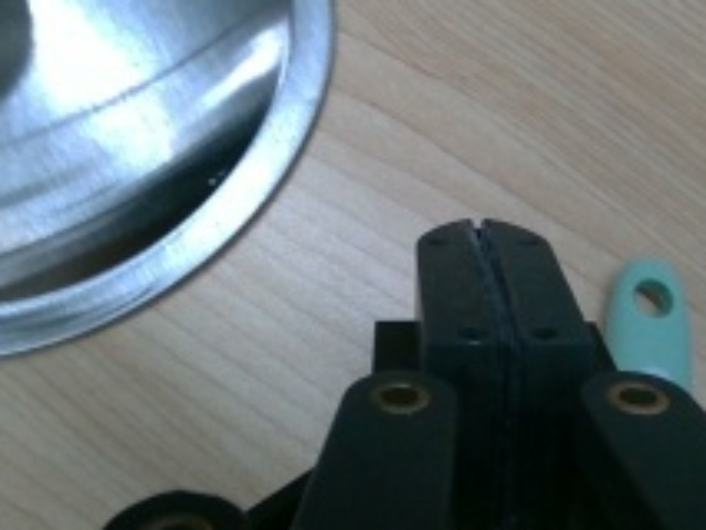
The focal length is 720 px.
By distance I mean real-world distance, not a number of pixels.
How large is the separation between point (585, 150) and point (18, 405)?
0.124 meters

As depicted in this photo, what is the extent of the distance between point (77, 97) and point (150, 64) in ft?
0.055

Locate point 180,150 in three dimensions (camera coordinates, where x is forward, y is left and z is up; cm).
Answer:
(15.3, 3.5, 2.4)

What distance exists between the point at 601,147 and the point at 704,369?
0.051 m

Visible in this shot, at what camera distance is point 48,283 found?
0.145 metres

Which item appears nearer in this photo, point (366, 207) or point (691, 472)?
point (691, 472)

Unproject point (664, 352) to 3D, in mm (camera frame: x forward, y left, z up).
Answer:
(134, -60, -17)

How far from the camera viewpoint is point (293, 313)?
0.473ft

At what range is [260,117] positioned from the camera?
0.506 ft

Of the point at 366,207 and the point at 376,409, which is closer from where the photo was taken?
the point at 376,409

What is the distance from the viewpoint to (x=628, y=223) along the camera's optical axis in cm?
14.8

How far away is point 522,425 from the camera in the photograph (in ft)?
0.254

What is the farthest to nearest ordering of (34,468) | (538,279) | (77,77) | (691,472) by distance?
(77,77)
(34,468)
(538,279)
(691,472)

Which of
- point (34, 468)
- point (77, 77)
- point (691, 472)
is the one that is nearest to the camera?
point (691, 472)

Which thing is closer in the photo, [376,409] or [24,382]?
[376,409]

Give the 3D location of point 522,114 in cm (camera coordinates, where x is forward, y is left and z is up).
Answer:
(15.6, -3.8, 3.3)

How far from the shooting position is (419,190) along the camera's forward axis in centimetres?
15.1

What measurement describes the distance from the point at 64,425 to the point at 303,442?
0.145 ft

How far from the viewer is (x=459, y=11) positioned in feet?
0.536

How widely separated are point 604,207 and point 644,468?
0.098 meters

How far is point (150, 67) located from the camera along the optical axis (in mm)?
158

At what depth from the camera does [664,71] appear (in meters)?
0.158
